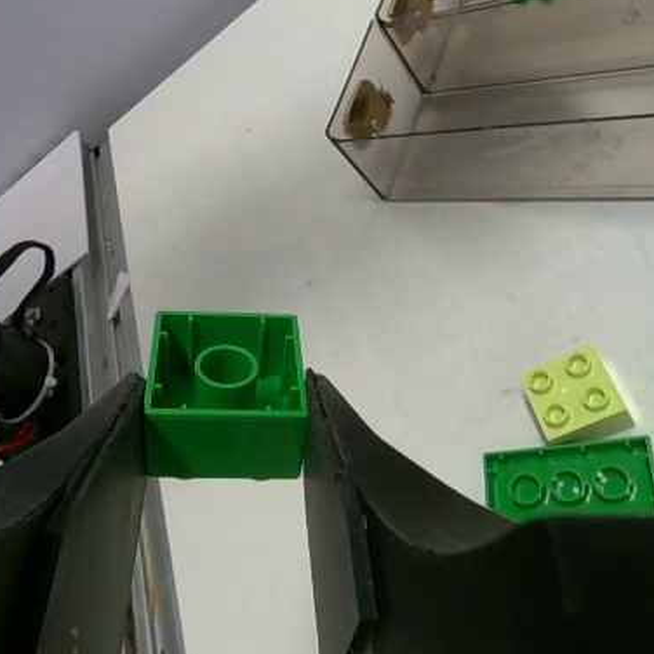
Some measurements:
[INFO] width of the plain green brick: 3.1 cm
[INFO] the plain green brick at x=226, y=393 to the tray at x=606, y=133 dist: 28.9 cm
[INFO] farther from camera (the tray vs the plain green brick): The tray
